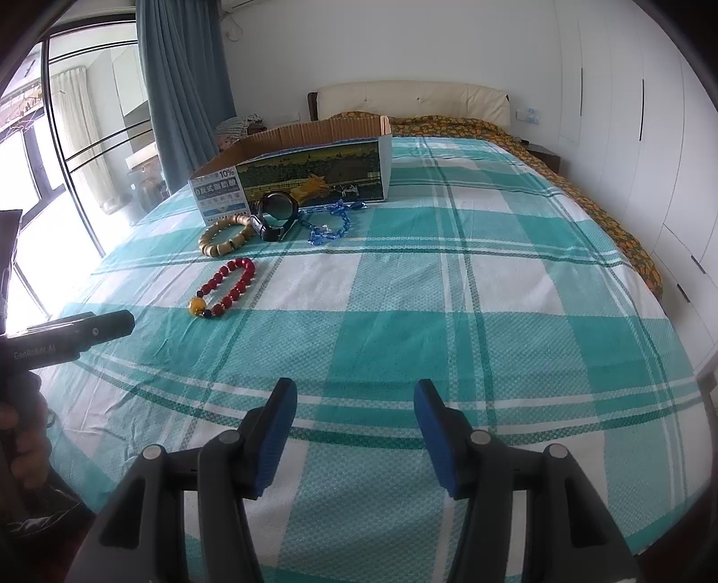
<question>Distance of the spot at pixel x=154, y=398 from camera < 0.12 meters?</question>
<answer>No</answer>
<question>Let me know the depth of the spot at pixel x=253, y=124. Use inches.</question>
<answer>Roughly 76.4 inches.</answer>
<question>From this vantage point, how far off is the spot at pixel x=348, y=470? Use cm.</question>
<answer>Roughly 12.1 centimeters.</answer>
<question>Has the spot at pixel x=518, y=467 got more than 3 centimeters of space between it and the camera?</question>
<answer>Yes</answer>
